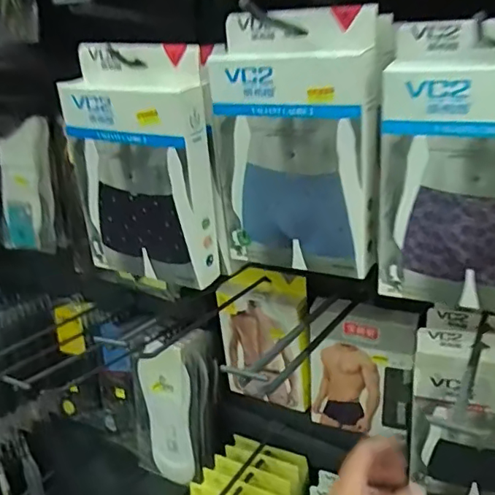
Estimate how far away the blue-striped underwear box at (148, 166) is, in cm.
47.8
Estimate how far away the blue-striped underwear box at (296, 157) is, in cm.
43.9
